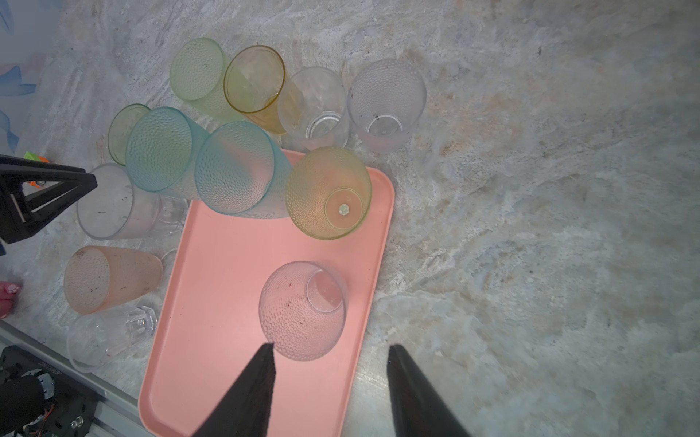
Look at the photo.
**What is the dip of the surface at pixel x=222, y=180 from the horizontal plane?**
4 deg

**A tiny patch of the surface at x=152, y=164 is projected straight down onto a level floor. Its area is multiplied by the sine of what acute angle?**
88 deg

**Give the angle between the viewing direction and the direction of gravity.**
10 deg

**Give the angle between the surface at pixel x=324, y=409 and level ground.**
0 deg

